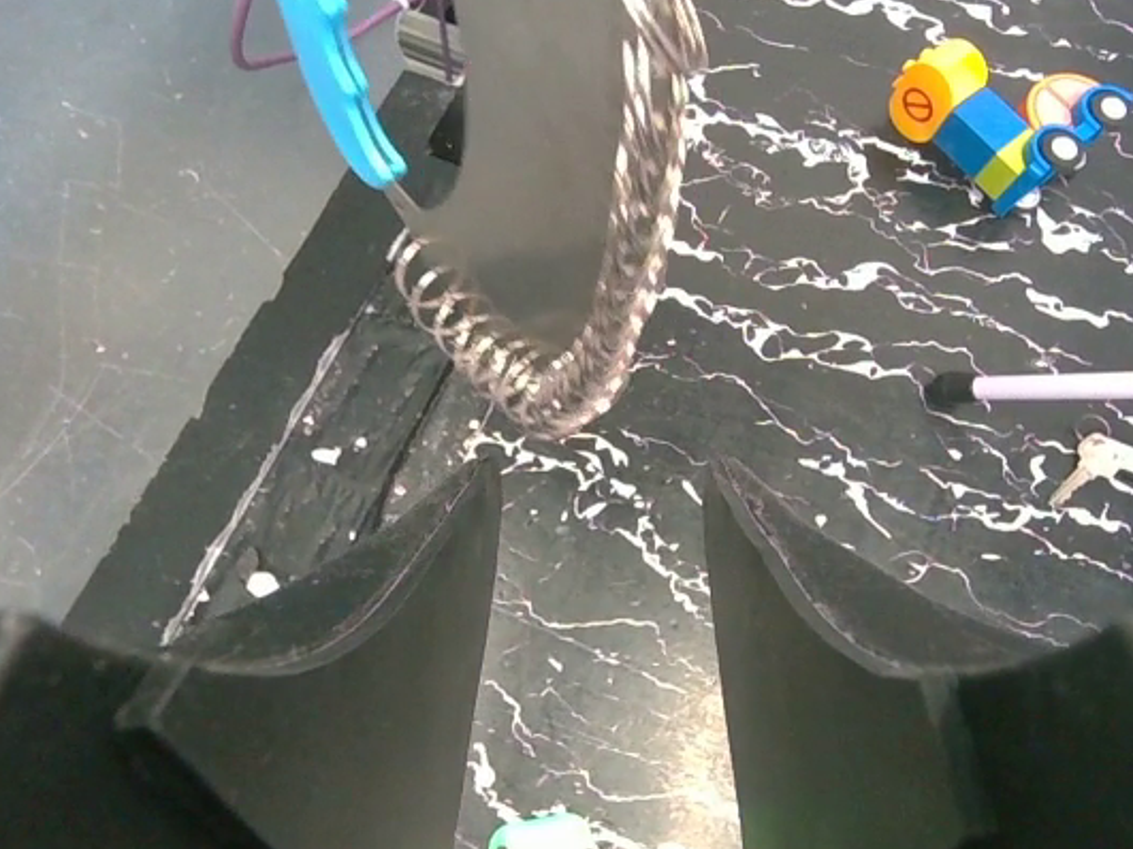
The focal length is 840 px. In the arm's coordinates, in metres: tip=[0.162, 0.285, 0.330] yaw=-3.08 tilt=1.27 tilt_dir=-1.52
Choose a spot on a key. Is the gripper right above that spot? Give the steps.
Key: at (1099, 457)
Spot straight below the gripper: (574, 644)
Error right in the image: about 0.302 m
Error up in the image: about 0.104 m
Image right, in the arm's axes = (cos(yaw), sin(yaw)) = (cos(-3.08), sin(-3.08)) = (-0.998, -0.062)
Image up, in the arm's axes = (-sin(yaw), cos(yaw)) = (0.062, -0.998)
Move = error right * image right + error up * image up = 0.302 * (-0.998, -0.062) + 0.104 * (0.062, -0.998) = (-0.295, -0.123) m
Goal = tip + move = (0.162, 0.285) + (-0.295, -0.123) = (-0.133, 0.162) m
Length of the move = sqrt((-0.295)^2 + (-0.123)^2) = 0.320 m
Lined up (within 0.02 m)? 0.320 >= 0.02, so no
